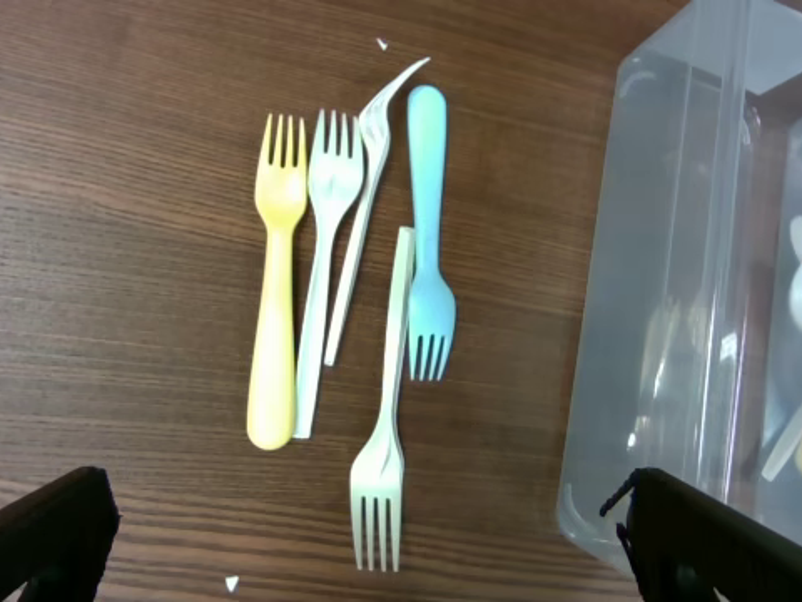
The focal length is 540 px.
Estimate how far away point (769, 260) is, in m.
0.350
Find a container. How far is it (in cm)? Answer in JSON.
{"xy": [757, 142], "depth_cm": 35.7}
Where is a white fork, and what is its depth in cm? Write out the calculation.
Location: (336, 161)
Edge pixels: (309, 435), (341, 115)
Span in the image = sqrt((341 - 309)^2 + (435 - 115)^2) = 322 px
Physical span ≈ 16.4 cm
Distance = focal length * physical span / span in the image = 540 * 16.4 / 322 = 27.5 cm
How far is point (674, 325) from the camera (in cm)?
24.1
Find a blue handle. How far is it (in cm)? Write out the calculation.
Location: (426, 116)
Edge pixels: (427, 86), (427, 268)
Span in the image = 268 - 86 = 182 px
Physical span ≈ 10.0 cm
Distance = focal length * physical span / span in the image = 540 * 10.0 / 182 = 29.7 cm
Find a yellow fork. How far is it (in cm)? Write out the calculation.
Location: (281, 173)
Edge pixels: (271, 449), (284, 126)
Span in the image = sqrt((284 - 271)^2 + (449 - 126)^2) = 323 px
Physical span ≈ 16.0 cm
Distance = focal length * physical span / span in the image = 540 * 16.0 / 323 = 26.7 cm
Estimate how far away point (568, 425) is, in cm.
30.0
